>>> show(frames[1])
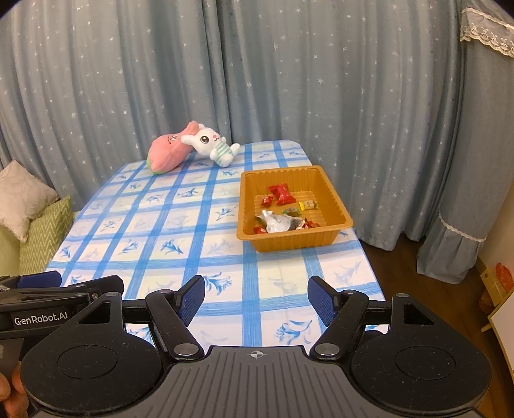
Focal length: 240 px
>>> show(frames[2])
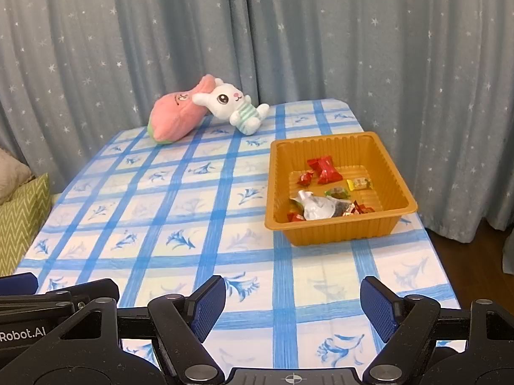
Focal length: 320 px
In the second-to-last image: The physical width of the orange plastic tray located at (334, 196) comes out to 216 mm.
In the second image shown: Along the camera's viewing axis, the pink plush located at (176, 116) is 777 mm out.
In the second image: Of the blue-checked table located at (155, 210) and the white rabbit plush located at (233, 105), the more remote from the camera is the white rabbit plush.
